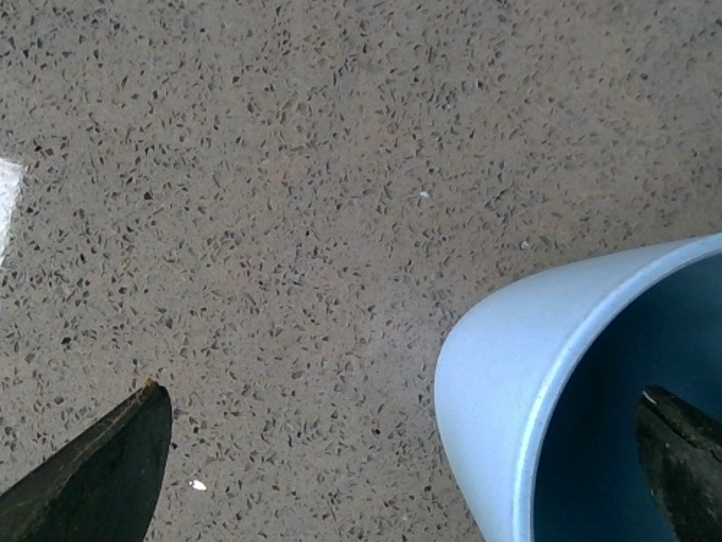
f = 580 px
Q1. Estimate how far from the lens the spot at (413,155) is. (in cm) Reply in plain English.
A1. The distance between the lens and the spot at (413,155) is 18.4cm.

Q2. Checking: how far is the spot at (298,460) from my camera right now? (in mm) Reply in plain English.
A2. Looking through the camera, the spot at (298,460) is about 175mm away.

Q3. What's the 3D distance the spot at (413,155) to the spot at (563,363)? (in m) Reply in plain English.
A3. Straight-line distance, the spot at (413,155) to the spot at (563,363): 0.117m.

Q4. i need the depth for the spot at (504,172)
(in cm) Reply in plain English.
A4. Relative to the camera, the spot at (504,172) sits at a depth of 18.7cm.

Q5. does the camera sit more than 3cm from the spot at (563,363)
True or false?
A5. true

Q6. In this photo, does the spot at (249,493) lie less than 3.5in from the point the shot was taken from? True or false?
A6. false

